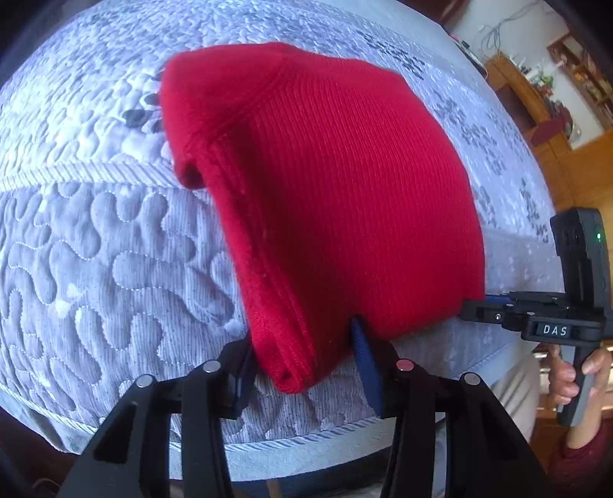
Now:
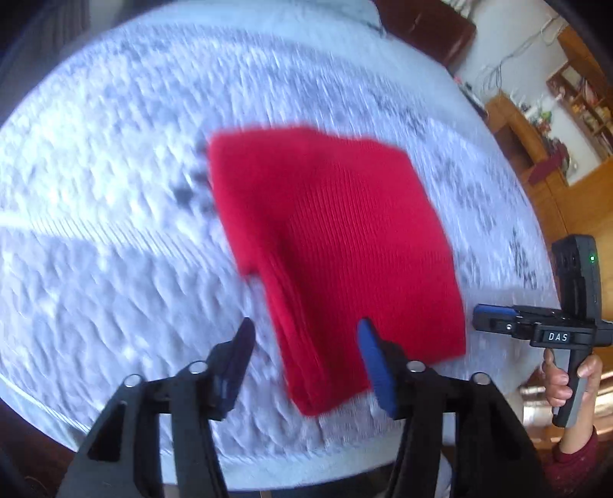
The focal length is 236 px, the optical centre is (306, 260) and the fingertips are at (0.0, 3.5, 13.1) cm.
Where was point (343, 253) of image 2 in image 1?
[331, 158]
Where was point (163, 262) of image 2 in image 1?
[102, 190]
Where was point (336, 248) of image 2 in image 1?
[321, 151]
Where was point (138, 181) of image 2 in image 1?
[91, 118]
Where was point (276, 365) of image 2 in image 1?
[240, 314]
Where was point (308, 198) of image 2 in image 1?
[279, 97]
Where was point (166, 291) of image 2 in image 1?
[103, 223]
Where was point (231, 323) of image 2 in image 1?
[178, 257]
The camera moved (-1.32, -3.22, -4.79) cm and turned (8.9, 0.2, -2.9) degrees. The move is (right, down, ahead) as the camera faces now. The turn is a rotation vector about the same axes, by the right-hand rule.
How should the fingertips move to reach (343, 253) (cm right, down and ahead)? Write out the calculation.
Match in image 1: (331, 158)
Lens distortion: too large to triangulate
Estimated depth ≈ 19.2 cm
Right of the camera = (x − centre x) × depth / focal length = (343 − 306) × 19.2 / 236 = 3.0 cm
Down from the camera = (y − centre y) × depth / focal length = (253 − 260) × 19.2 / 236 = -0.6 cm
Offset = (right, down, depth) − fingertips = (3.0, -0.6, 19.2) − (0.0, 3.5, 13.1) = (3.0, -4.1, 6.1) cm
Is that point where the fingertips would close? no
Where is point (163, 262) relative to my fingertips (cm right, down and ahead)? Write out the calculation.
Match in image 1: (102, 190)
Lens distortion: too large to triangulate
Estimated depth ≈ 14.6 cm
Right of the camera ≈ -10.2 cm
Down from the camera ≈ 0.1 cm
Offset = (right, down, depth) − fingertips = (-10.2, 0.1, 14.6) − (0.0, 3.5, 13.1) = (-10.2, -3.4, 1.5) cm
Is that point where the fingertips would close? no
